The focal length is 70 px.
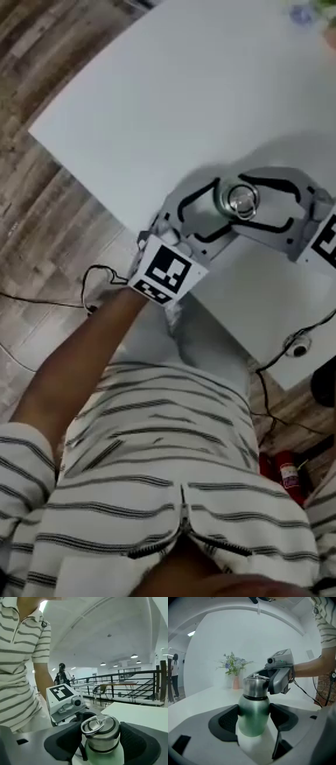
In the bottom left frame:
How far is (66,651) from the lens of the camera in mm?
4256

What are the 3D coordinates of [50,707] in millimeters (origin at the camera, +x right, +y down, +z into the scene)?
(-74, 55, 135)

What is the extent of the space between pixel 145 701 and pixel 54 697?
2332 millimetres

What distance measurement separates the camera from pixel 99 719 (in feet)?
0.296

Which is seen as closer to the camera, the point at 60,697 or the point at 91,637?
the point at 60,697

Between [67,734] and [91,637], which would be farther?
[91,637]

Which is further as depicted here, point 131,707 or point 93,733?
point 131,707

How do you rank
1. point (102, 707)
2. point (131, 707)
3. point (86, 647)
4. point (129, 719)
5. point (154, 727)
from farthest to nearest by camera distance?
point (86, 647), point (102, 707), point (131, 707), point (129, 719), point (154, 727)

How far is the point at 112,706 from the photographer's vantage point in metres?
0.375

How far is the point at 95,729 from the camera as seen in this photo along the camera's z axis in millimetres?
79

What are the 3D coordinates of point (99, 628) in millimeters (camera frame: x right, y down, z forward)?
(519, -2194, 2394)

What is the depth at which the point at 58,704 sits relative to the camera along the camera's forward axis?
14.8cm

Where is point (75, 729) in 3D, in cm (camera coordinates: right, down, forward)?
(-1.5, 6.9, 8.4)

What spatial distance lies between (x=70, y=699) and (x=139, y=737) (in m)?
0.161

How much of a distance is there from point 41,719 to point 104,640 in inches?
150.69

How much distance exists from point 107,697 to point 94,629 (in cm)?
286.1

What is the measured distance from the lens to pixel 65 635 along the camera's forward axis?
9.387 feet

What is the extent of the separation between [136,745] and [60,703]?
160 millimetres

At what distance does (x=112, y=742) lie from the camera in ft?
0.229

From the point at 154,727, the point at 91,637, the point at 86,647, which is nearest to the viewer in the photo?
the point at 154,727

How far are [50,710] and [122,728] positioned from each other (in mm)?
148

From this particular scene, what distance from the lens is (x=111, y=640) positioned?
10.011 feet

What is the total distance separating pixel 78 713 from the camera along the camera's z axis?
0.162m
